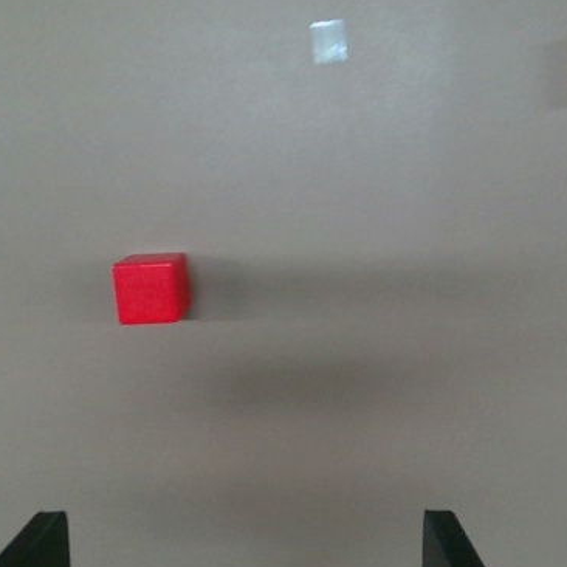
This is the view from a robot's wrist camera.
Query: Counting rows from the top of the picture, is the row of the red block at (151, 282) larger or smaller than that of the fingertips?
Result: smaller
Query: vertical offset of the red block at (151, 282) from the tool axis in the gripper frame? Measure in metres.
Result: up: 0.047
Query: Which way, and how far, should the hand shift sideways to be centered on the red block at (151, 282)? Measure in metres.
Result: left: 0.094
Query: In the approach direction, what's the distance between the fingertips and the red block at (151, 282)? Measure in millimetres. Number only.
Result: 306
